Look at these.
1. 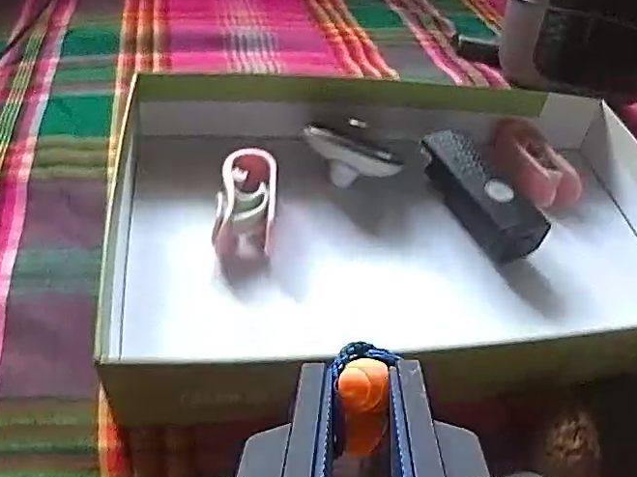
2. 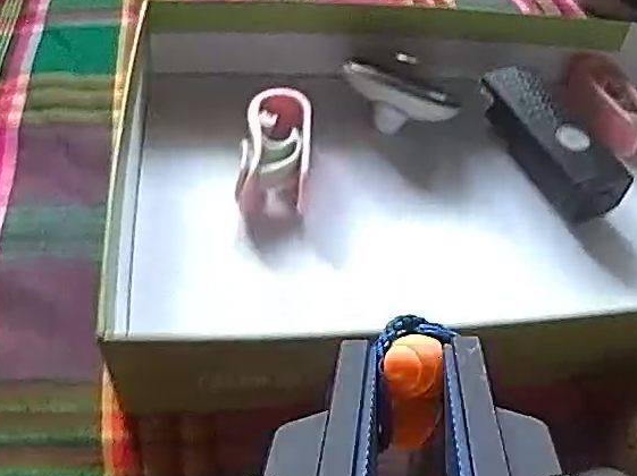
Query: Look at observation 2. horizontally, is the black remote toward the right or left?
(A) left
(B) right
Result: (B) right
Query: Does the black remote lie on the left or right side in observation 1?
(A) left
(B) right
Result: (B) right
